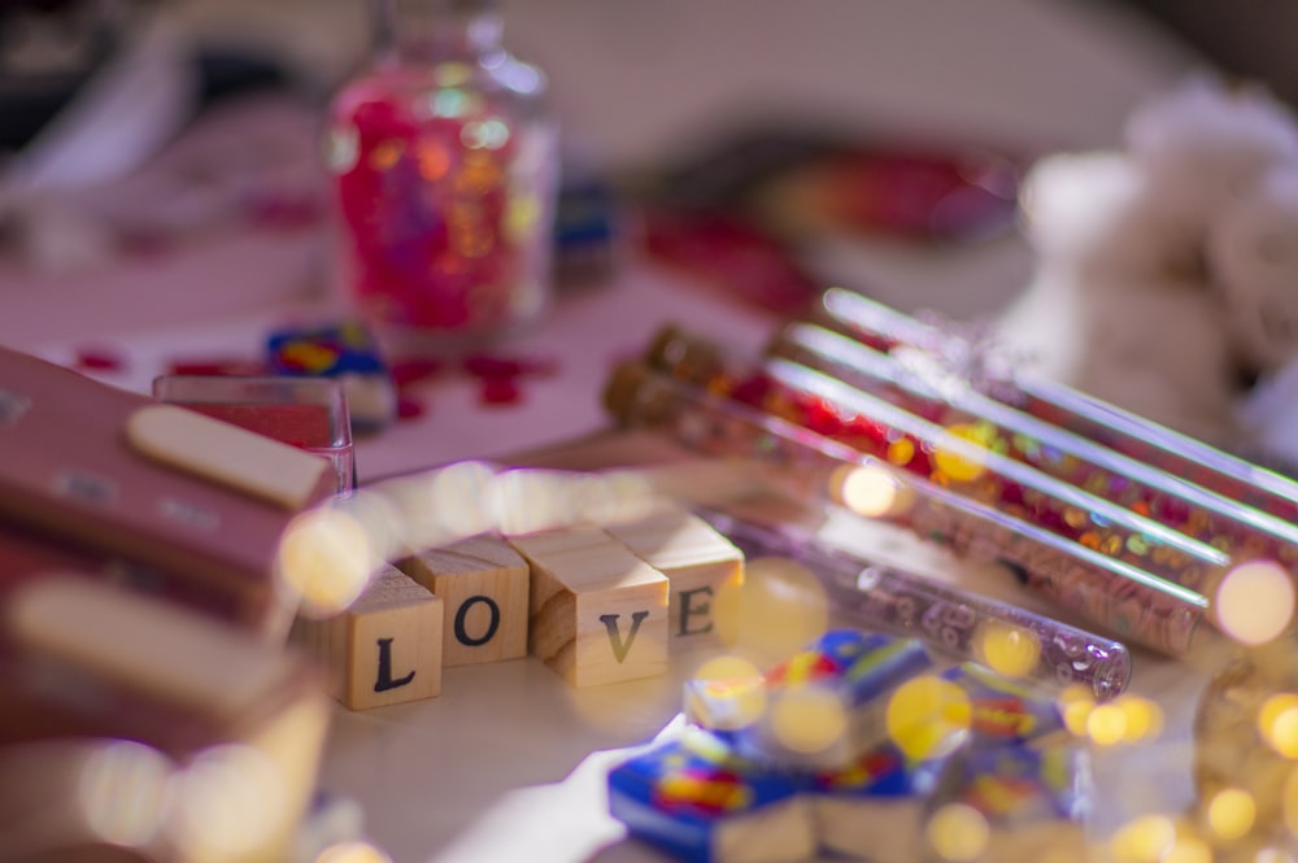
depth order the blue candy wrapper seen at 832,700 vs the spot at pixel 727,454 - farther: spot at pixel 727,454
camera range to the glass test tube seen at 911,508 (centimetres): 35.2
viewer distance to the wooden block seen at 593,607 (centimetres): 31.5
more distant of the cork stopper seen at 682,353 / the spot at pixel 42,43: spot at pixel 42,43
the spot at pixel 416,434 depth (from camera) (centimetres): 39.5
